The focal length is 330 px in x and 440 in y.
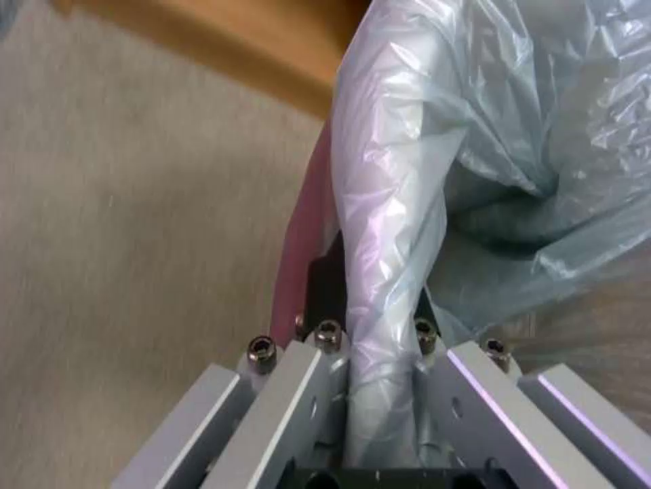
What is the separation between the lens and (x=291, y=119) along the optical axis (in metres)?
0.478

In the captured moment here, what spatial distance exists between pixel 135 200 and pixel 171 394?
0.162m

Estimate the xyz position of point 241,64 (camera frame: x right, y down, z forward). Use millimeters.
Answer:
(-113, -177, 436)

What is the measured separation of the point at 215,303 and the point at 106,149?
0.578 ft

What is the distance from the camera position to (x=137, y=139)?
0.381 m

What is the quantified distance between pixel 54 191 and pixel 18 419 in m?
0.161

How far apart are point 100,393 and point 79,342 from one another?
1.59 inches

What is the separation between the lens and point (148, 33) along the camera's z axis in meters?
0.413

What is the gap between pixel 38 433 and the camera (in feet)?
0.879

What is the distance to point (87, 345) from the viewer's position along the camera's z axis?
0.301 meters

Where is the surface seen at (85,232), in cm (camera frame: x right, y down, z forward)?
(-24.3, -0.8, 33.1)

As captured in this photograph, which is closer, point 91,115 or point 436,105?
point 436,105

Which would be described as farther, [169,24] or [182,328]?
[169,24]

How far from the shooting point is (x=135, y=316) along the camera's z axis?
0.326 meters

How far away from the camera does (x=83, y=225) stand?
0.332 metres

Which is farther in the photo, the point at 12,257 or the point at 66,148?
the point at 66,148

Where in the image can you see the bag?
[386, 225]

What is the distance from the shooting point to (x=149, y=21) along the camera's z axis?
1.314 feet
